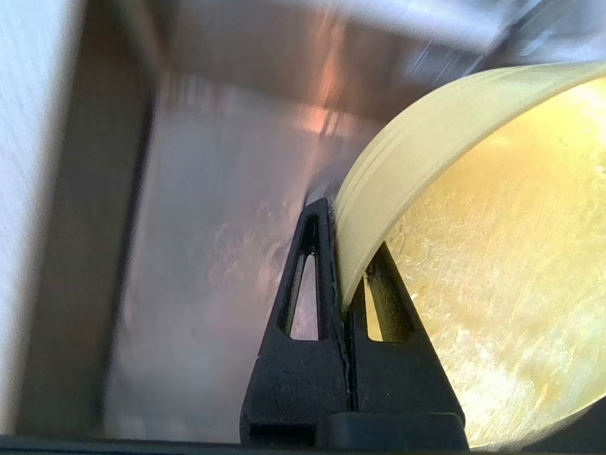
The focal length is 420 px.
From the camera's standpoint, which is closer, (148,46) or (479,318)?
(479,318)

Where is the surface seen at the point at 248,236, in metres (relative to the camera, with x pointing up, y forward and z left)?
(-0.010, 0.484, 0.062)

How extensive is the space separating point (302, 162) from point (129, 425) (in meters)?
0.345

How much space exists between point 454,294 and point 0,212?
231mm

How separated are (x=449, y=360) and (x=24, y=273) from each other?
0.718ft

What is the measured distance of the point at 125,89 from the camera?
1.143 feet

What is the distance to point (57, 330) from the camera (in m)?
0.274

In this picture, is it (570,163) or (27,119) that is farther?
(27,119)

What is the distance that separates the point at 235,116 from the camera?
484 millimetres

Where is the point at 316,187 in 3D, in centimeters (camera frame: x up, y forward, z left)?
(4.8, 50.4, -1.6)

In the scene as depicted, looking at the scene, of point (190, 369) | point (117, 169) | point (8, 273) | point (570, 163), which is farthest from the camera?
point (190, 369)

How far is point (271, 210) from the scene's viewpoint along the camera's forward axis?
49.1 cm

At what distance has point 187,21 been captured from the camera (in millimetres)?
356

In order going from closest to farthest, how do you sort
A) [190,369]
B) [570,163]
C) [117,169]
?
[570,163] → [117,169] → [190,369]

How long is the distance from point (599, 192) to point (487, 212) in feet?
0.114

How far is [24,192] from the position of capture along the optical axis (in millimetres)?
226

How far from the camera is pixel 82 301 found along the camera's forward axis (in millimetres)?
322

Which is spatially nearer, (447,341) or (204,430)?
(447,341)

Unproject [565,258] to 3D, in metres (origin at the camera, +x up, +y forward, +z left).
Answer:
(-0.011, 0.153, -0.094)

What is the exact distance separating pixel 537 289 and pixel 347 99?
1.169 ft

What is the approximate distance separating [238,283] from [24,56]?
1.007ft

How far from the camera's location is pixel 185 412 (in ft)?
1.484

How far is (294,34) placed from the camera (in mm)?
355
